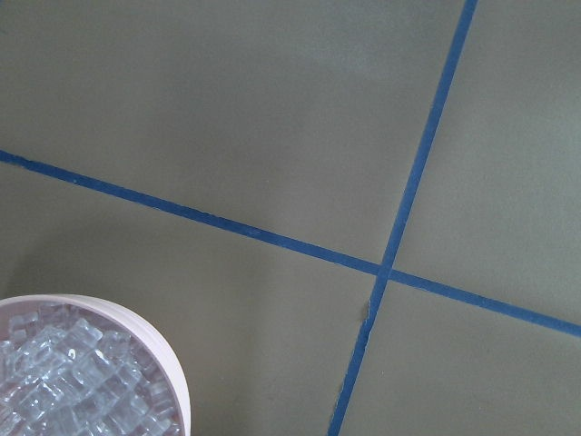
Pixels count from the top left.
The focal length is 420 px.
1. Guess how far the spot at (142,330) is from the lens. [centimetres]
~29.9 centimetres
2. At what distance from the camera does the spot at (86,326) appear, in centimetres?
~32.3 centimetres
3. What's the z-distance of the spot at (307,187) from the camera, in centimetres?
~37.5 centimetres
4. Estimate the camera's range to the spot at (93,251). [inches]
~15.0 inches
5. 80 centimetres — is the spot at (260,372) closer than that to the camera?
yep
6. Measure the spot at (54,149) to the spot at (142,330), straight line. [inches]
~7.7 inches
